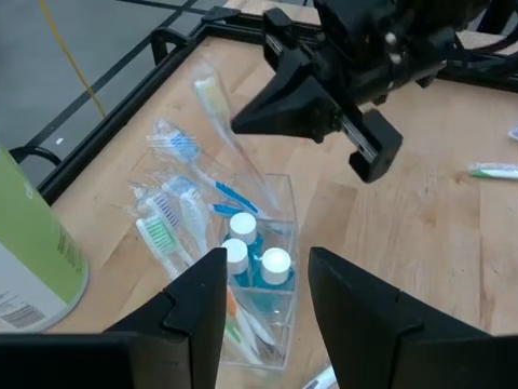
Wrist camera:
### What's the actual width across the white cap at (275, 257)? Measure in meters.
It measures about 0.022 m.

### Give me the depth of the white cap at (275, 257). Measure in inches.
10.7 in, roughly.

